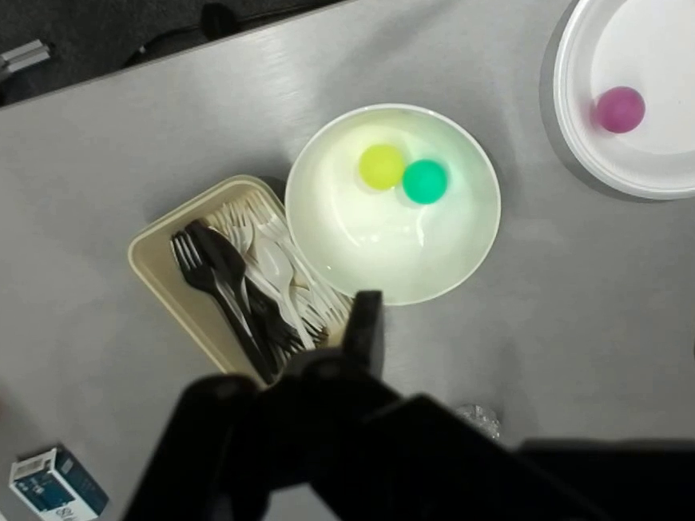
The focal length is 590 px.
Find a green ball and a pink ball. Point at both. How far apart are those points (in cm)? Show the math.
Green ball: at (425, 183), depth ≈ 50.5 cm
Pink ball: at (621, 110), depth ≈ 48.9 cm
Gap across the image ≈ 17.4 cm
Depth gap = 50.5 - 48.9 = 1.6 cm
Straight-line distance = √(gap across the image² + depth gap²) = √(17.4² + 1.6²) = 17.5 cm
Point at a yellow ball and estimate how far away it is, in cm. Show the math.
Position in the image: (381, 167)
Edge pixels: (357, 167), (404, 167)
Apparent size = 404 - 357 = 47 px
True size ≈ 4.1 cm
Distance from the camera = focal length · true size / apparent size = 590 · 4.1 / 47 = 51.5 cm
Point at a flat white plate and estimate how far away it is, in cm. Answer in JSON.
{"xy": [691, 49], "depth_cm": 50.2}
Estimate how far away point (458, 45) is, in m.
0.499
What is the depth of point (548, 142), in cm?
53.7
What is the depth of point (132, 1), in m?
1.172
